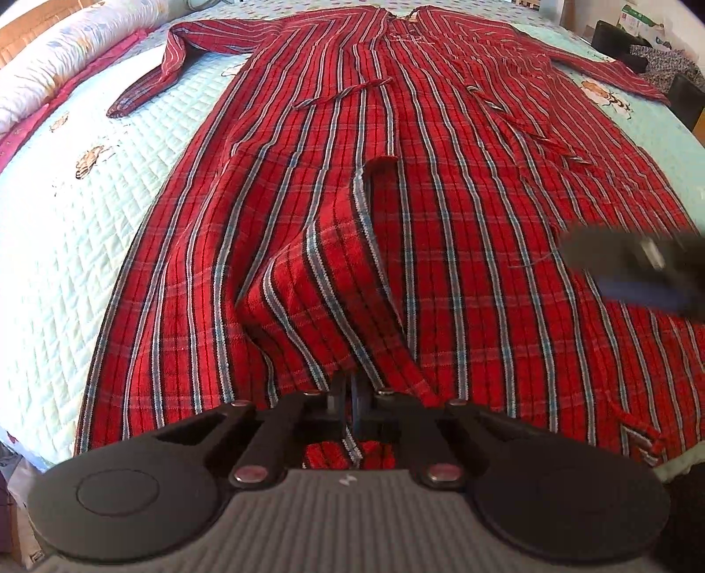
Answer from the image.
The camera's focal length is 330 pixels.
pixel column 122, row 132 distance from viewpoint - 33.6 centimetres
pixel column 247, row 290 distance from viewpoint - 15.7 centimetres
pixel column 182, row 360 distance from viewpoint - 15.5 centimetres
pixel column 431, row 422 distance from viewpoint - 8.3 centimetres
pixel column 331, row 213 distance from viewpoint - 14.5 centimetres
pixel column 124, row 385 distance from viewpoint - 15.7 centimetres
